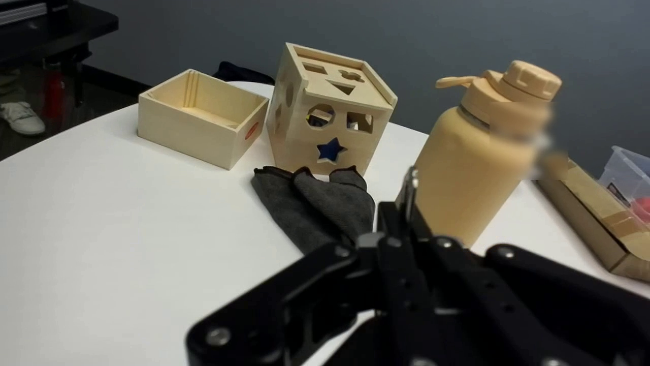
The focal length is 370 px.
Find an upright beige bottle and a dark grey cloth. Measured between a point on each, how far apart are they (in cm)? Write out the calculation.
Upright beige bottle: at (459, 178), depth ≈ 31.8 cm
Dark grey cloth: at (317, 211), depth ≈ 45.4 cm
Gap across the image ≈ 13.1 cm
Depth gap = 45.4 - 31.8 = 13.6 cm
Distance = √(gap across the image² + depth gap²) = √(13.1² + 13.6²) = 18.9 cm
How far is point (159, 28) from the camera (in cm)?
176.1
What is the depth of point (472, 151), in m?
0.305
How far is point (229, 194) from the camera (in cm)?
45.9
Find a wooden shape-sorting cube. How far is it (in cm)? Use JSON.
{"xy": [292, 124], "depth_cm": 49.5}
